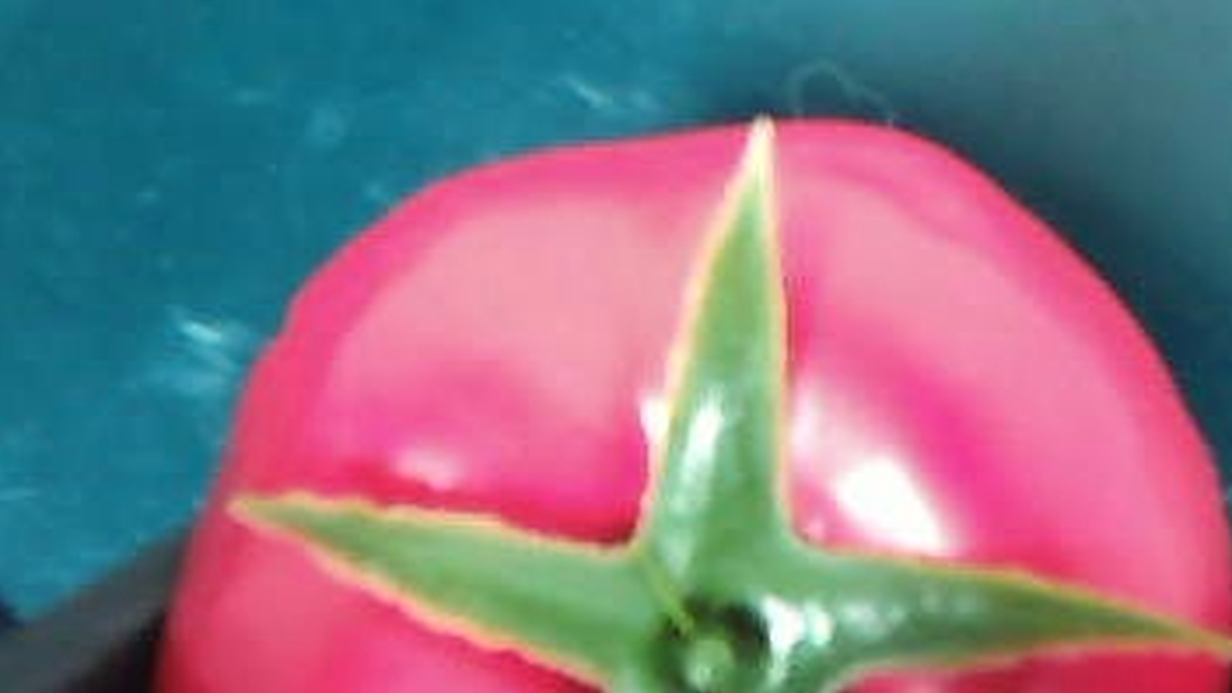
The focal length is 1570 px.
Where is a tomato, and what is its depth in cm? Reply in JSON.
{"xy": [705, 631], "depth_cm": 9.0}
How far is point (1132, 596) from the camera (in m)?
0.096
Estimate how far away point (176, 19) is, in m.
0.166
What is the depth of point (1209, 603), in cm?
9.9
